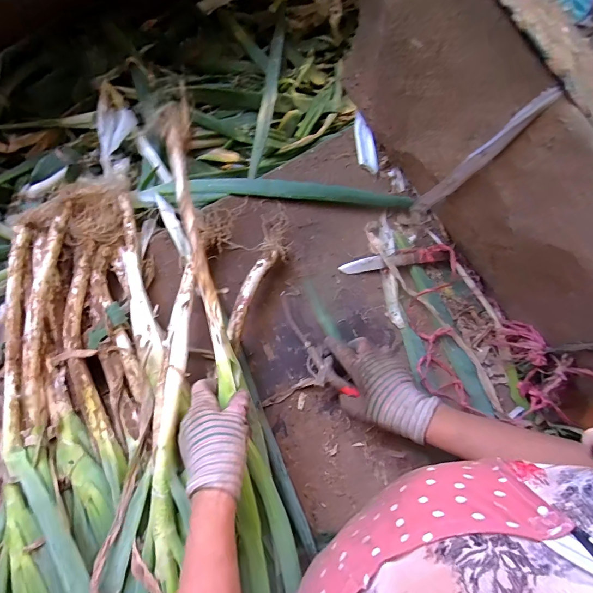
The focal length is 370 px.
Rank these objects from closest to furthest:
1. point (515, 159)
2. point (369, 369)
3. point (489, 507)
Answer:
point (489, 507), point (515, 159), point (369, 369)

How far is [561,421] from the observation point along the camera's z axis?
1.702ft

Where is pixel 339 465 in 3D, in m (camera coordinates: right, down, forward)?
(0.062, 0.243, 0.535)

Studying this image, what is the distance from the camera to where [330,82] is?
82.8cm

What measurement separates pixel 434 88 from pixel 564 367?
0.370 metres

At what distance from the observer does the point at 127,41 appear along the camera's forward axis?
28.56 inches

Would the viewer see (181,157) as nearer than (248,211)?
Yes

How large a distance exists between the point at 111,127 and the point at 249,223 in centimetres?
34.2

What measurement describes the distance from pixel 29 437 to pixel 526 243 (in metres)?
0.663

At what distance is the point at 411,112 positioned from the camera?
0.504m

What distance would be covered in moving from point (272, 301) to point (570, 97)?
0.438 meters

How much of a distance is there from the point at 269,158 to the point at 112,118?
31.3 centimetres

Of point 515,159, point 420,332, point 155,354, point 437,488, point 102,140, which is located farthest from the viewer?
point 102,140

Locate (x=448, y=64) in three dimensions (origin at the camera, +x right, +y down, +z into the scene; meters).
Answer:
(0.171, -0.261, 0.418)

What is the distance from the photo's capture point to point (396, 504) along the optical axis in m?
0.308

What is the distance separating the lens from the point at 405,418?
457 mm

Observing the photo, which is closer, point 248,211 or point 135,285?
point 135,285

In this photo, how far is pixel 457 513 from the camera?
0.870 feet

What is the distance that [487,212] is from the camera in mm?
441

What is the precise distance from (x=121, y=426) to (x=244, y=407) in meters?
0.201

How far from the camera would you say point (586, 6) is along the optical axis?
1.170 ft

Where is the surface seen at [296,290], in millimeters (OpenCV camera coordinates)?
(0, -9, 605)

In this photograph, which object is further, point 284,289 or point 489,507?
point 284,289
